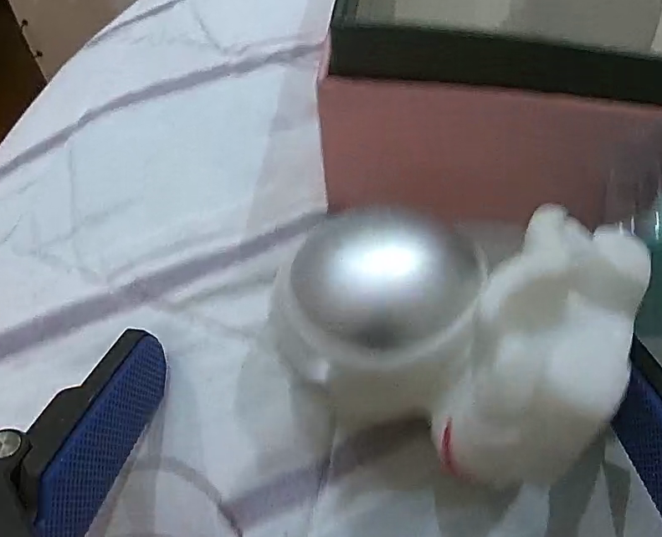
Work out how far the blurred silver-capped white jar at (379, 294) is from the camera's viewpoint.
approx. 8.5 cm

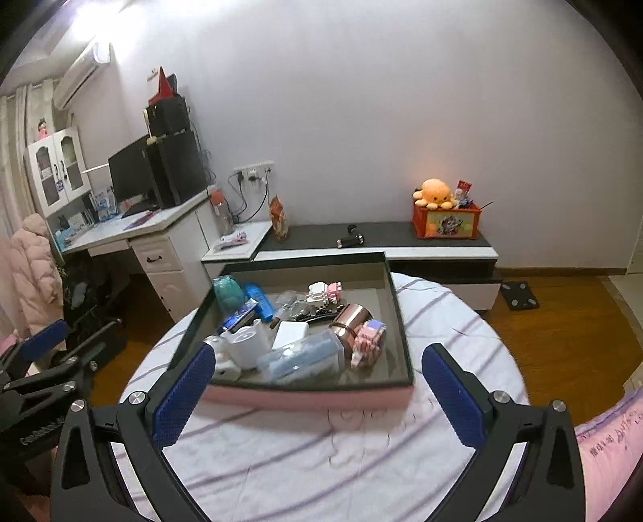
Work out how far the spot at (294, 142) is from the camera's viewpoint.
approx. 113.5 cm

